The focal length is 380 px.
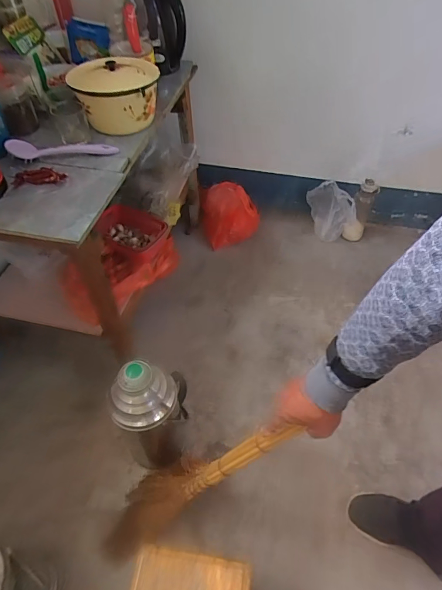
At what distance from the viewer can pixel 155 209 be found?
3.860 feet

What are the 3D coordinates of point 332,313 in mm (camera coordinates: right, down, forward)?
(384, 64, 1322)

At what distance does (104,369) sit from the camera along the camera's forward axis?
42.95 inches

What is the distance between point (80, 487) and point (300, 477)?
0.556 metres

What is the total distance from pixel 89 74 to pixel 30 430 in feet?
3.102

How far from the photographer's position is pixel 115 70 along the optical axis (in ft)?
2.767

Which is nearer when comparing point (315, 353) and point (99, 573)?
point (99, 573)

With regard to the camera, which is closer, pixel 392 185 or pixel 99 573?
pixel 99 573

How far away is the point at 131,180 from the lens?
1.245 m

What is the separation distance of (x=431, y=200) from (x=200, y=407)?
46.97 inches

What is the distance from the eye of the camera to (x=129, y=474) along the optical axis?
98.7 cm

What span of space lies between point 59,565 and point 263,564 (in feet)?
1.503

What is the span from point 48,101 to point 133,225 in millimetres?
384

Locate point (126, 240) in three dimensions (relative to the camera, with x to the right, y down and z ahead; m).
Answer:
(-0.283, -0.162, 1.144)

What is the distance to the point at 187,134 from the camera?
129.9cm

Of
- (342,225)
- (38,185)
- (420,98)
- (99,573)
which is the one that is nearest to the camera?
(38,185)

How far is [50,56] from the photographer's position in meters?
0.996

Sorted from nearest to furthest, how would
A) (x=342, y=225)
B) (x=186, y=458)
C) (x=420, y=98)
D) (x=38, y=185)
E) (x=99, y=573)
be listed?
(x=38, y=185) → (x=99, y=573) → (x=186, y=458) → (x=420, y=98) → (x=342, y=225)

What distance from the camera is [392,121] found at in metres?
1.239

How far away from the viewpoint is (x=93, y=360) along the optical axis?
3.648ft

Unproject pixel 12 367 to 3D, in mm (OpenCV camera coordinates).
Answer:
(-595, 206, 1091)

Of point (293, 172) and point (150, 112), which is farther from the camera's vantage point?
point (293, 172)

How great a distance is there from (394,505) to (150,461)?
61.4cm
